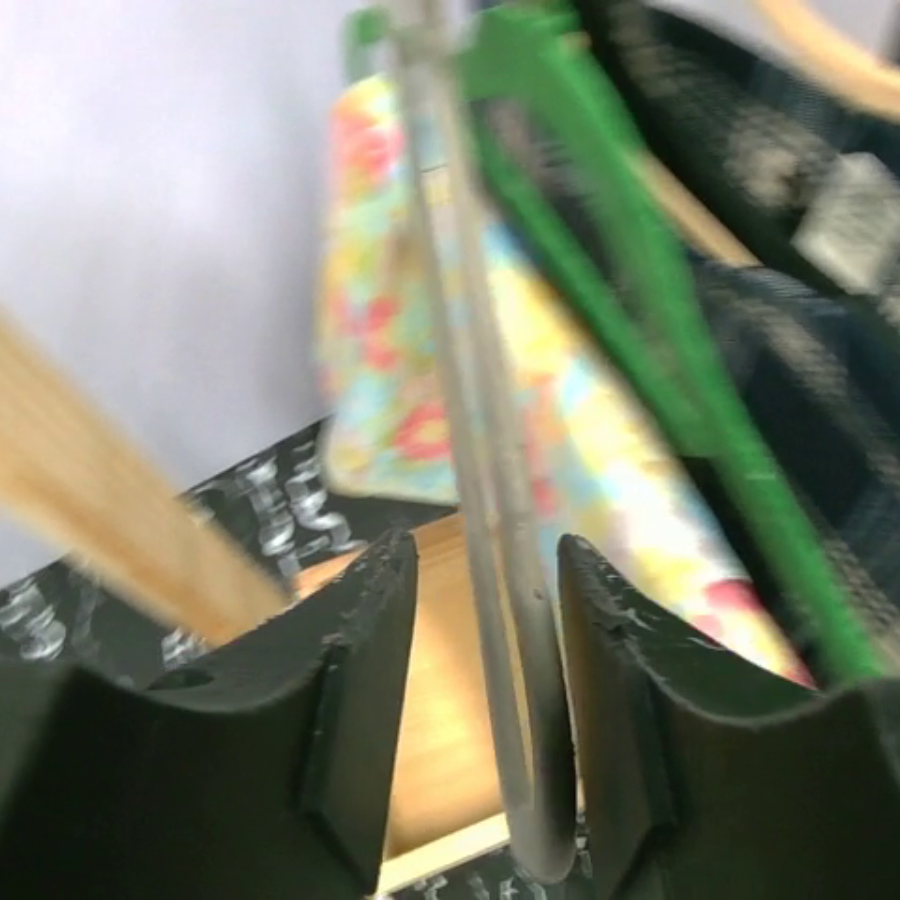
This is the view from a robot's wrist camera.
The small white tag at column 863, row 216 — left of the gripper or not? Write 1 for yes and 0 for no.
0
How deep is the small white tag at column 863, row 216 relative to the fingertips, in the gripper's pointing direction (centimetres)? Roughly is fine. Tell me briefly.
13 centimeters or so.
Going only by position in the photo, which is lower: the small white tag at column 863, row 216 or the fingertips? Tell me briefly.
The fingertips are lower in the photo.
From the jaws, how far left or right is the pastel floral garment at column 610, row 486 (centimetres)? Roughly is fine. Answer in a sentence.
That's 4 centimeters right.
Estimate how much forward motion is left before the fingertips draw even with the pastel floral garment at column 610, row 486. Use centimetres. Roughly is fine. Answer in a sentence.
I'd say 7 centimeters.
